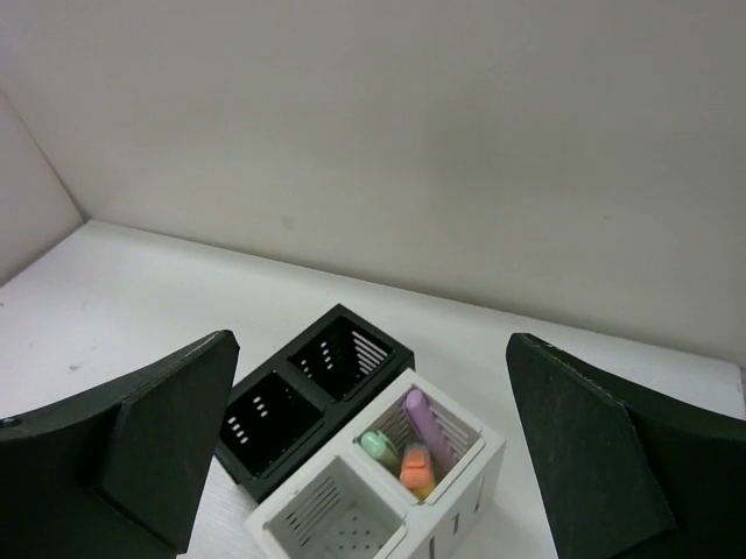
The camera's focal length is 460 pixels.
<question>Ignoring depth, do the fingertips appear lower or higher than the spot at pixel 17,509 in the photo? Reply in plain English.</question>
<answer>The fingertips are higher in the photo.</answer>
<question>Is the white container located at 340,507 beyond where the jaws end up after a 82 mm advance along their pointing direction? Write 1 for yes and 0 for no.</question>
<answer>0</answer>
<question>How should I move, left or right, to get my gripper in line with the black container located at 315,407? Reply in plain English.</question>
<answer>To reach the black container located at 315,407, the hand has to go left.</answer>
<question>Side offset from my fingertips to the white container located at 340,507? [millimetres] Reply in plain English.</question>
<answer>Compared with the fingertips, the white container located at 340,507 sits off to the side by 26 mm to the left.</answer>
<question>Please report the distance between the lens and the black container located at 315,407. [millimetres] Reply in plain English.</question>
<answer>Along the camera's viewing axis, the black container located at 315,407 is 403 mm out.</answer>
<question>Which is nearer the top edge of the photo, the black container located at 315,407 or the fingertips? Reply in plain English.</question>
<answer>The fingertips are nearer the top of the photo than the black container located at 315,407.</answer>
